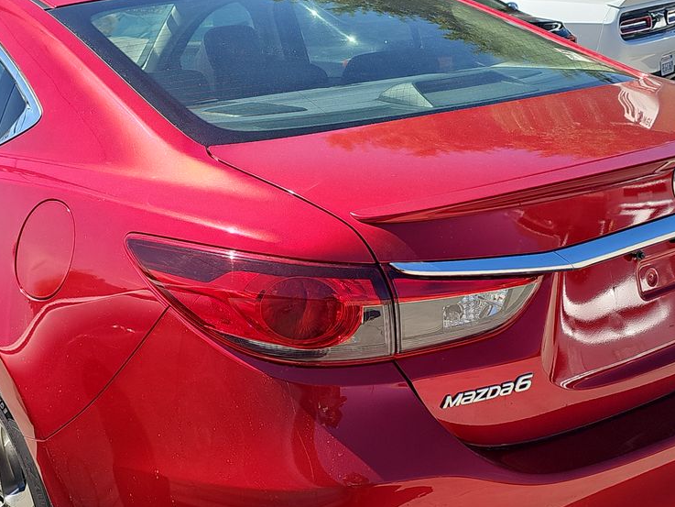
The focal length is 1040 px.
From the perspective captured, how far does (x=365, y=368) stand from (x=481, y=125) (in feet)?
2.31

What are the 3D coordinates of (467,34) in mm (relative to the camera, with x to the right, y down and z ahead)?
(376, -635, 3054)

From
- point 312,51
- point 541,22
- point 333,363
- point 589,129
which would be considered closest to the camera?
point 333,363

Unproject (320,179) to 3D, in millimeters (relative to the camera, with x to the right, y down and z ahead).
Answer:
(-33, -136, 1916)

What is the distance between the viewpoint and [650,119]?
2.31 metres

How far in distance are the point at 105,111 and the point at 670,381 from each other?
1.32m

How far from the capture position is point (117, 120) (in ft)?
7.31

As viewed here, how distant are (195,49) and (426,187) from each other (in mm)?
968

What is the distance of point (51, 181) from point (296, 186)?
639 mm

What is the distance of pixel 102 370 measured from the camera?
6.50ft

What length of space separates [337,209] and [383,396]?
33 cm

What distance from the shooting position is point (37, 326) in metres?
2.14

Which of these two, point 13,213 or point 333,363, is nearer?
point 333,363

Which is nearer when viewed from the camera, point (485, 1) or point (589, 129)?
point (589, 129)

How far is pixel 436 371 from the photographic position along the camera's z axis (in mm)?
1796

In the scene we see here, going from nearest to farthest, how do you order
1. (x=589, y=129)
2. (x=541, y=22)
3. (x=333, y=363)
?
1. (x=333, y=363)
2. (x=589, y=129)
3. (x=541, y=22)

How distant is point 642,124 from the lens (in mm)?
2258

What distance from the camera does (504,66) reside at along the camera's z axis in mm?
2822

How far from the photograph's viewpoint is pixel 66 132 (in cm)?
230

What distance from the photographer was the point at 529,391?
190 centimetres

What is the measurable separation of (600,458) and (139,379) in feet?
2.83

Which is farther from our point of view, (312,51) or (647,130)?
(312,51)

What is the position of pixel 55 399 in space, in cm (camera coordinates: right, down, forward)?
(-57, 30, 208)
